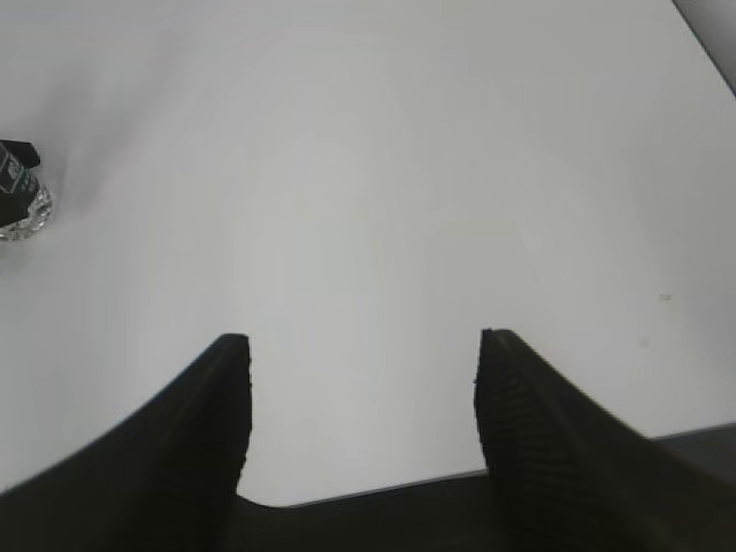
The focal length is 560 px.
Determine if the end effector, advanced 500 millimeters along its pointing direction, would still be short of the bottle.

No.

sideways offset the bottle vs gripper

Left by 269 millimeters.

